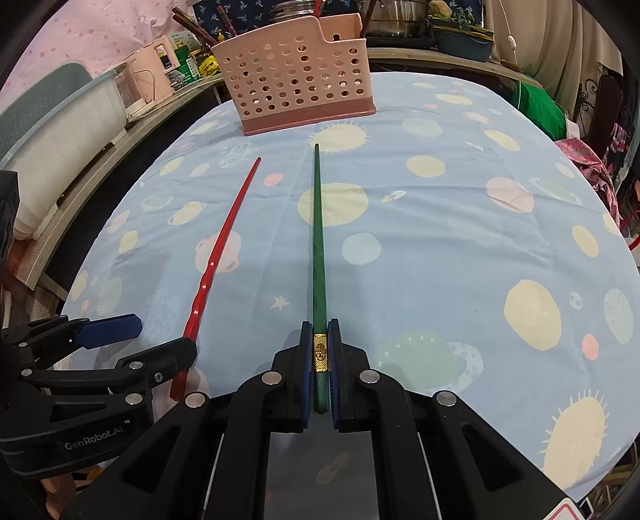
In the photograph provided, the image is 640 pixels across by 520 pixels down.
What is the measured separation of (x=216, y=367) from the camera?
0.13 meters

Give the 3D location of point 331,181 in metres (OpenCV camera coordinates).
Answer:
(0.008, -0.074, 0.201)

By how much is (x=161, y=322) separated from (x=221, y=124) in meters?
0.38

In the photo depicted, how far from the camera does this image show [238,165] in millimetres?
253

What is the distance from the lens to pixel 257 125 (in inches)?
11.50

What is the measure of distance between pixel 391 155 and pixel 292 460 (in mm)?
242

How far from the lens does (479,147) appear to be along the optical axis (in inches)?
7.82

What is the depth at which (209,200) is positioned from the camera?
0.737 ft

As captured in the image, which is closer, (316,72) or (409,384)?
(409,384)

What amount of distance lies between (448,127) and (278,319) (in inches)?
10.82

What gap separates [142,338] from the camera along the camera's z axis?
0.15 metres

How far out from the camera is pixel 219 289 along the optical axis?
159mm

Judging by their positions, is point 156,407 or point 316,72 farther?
point 316,72

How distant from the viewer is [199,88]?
47.6cm

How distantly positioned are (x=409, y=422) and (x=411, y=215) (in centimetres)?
14.0

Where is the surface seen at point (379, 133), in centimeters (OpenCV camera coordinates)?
(6.2, -14.7, 23.6)

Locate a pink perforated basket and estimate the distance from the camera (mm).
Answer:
(296,76), 230 mm

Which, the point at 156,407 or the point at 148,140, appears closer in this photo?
the point at 156,407
